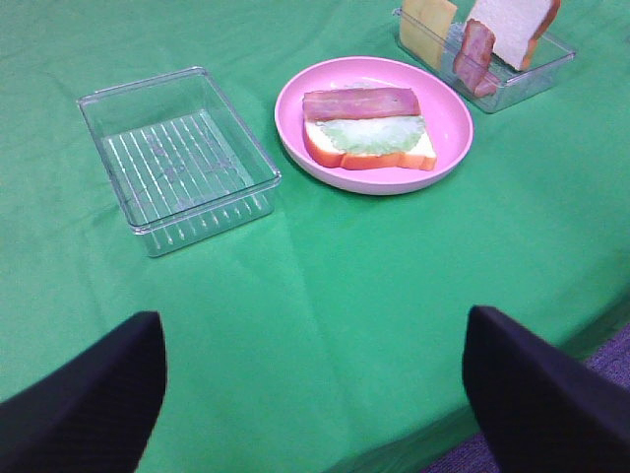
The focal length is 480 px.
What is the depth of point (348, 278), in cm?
42.2
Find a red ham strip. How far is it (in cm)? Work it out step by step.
Position in the image: (379, 102)
Opposite edges: (303, 106), (417, 100)
Apparent span = sqrt((417 - 303)**2 + (106 - 100)**2) = 114 px
Actual span ~ 12.7 cm
Distance = focal length * actual span / apparent span = 480 * 12.7 / 114 = 53.5 cm
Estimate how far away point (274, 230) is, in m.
0.45
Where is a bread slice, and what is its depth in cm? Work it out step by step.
Position in the image: (416, 155)
Opposite edges: (305, 143), (431, 143)
Apparent span = 431 - 305 = 126 px
Actual span ~ 13.0 cm
Distance = focal length * actual span / apparent span = 480 * 13.0 / 126 = 49.5 cm
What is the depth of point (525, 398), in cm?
9.3
